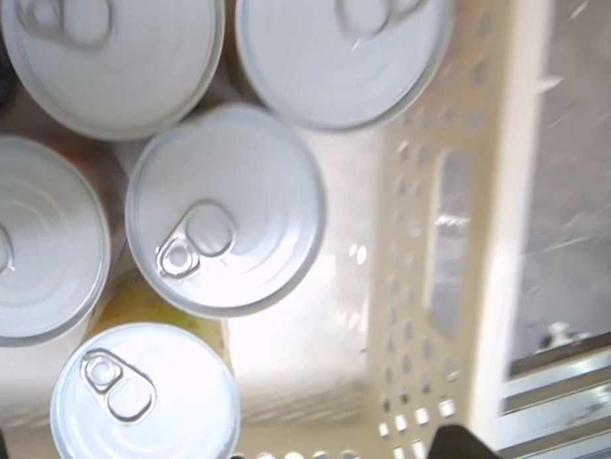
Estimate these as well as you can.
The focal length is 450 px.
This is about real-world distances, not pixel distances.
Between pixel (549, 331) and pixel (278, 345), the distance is 15.2 cm.
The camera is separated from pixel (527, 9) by 15.2 cm.
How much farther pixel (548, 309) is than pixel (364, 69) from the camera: 12.1 cm.
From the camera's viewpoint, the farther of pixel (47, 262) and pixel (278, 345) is pixel (278, 345).
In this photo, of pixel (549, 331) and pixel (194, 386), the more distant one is pixel (549, 331).
